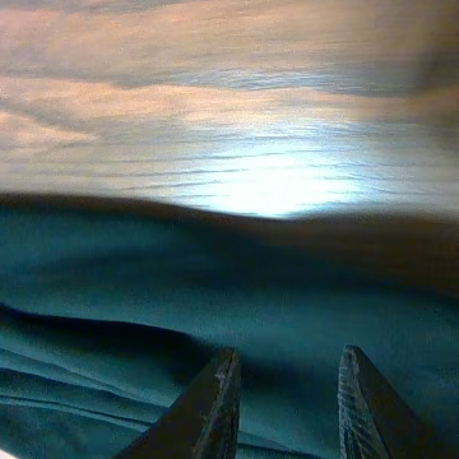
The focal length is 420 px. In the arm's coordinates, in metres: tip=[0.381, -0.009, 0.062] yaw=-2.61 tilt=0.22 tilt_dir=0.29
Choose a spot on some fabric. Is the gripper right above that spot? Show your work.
Fabric: pixel (65, 310)
Where the gripper would land: (331, 250)
Error right in the picture ≈ -0.122 m
Error up in the picture ≈ -0.040 m
Picture right, in the arm's axes = (cos(yaw), sin(yaw)) = (cos(-2.61), sin(-2.61)) = (-0.862, -0.507)
Picture up, in the arm's axes = (-sin(yaw), cos(yaw)) = (0.507, -0.862)
Move = error right × picture right + error up × picture up = -0.122 × (-0.862, -0.507) + (-0.040) × (0.507, -0.862) = (0.085, 0.096) m
Target = tip + move = (0.381, -0.009) + (0.085, 0.096) = (0.466, 0.087) m
Distance to move = √(0.085² + 0.096²) = 0.128 m
Lined up (within 0.02 m)? 0.128 ≥ 0.02, so no
